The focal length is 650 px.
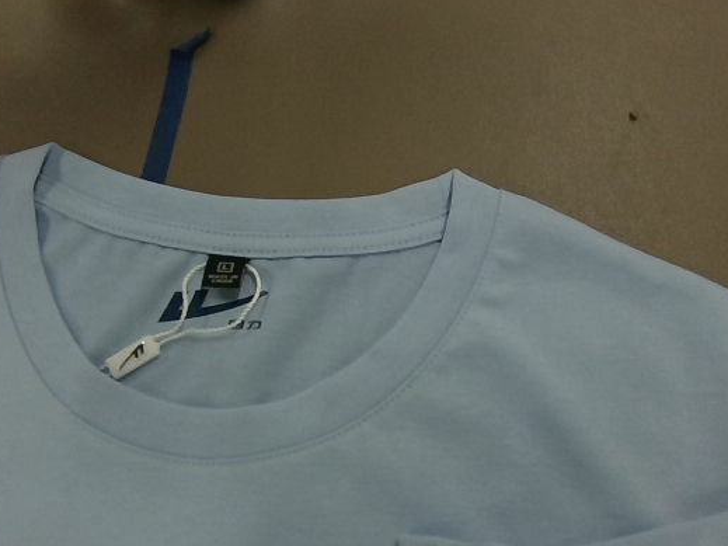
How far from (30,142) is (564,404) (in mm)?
230

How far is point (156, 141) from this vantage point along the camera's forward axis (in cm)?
26.3

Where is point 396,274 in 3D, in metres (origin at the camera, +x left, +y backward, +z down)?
(-0.012, -0.238, 0.001)

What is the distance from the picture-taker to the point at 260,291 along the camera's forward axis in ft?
0.78

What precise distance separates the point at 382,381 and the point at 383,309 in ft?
0.09

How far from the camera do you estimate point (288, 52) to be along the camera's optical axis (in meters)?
0.27

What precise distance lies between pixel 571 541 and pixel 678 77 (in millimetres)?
184

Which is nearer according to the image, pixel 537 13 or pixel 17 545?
pixel 17 545

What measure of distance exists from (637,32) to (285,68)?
14.7 centimetres

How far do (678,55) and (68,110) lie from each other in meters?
0.25

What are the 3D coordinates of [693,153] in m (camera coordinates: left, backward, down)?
(-0.127, -0.250, -0.046)

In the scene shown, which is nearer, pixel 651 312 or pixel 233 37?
pixel 651 312

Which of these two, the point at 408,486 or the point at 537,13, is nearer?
the point at 408,486

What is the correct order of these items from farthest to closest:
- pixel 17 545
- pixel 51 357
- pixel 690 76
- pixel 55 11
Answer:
pixel 55 11 > pixel 690 76 > pixel 51 357 > pixel 17 545

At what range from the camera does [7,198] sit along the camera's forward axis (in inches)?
9.97

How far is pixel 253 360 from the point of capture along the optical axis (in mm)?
229

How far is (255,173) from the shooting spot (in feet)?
0.84

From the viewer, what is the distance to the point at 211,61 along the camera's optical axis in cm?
27.5

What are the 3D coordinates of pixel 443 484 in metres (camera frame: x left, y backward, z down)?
(-0.026, -0.211, 0.069)

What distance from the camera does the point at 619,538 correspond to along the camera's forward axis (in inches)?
7.99

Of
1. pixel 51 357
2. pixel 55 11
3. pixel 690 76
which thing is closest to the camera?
pixel 51 357

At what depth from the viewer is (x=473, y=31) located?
0.899 ft
